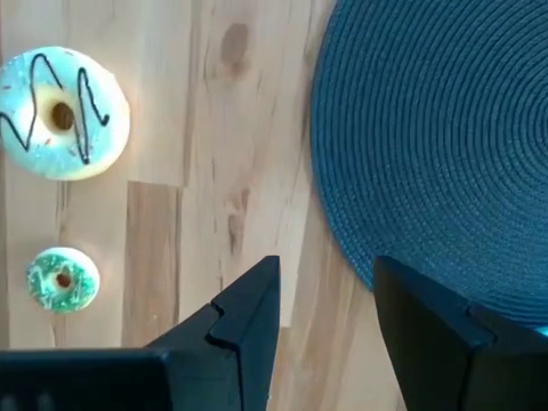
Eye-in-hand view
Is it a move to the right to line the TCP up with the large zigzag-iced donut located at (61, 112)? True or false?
false
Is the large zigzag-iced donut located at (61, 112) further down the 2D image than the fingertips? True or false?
false
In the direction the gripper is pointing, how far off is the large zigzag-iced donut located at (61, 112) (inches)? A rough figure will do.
6in
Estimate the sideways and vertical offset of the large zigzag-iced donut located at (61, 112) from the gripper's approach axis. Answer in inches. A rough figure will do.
7in left, 1in up
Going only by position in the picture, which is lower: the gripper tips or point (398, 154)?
the gripper tips
